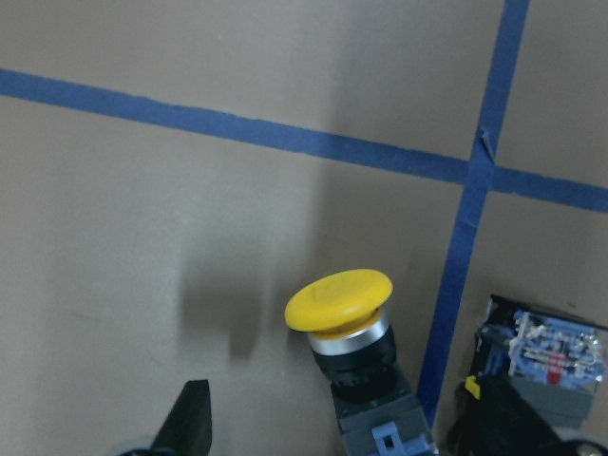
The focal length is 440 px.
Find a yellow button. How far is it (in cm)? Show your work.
Pixel: (340, 298)
Edge pixels: (285, 318), (389, 281)
Size in the image = sqrt((389 - 285)^2 + (318 - 281)^2) = 110 px
True size ≈ 3.8 cm
Distance = focal length * true size / size in the image = 440 * 3.8 / 110 = 15.2 cm
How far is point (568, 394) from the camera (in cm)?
15.5
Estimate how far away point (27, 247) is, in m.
0.175
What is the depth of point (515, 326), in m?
0.160
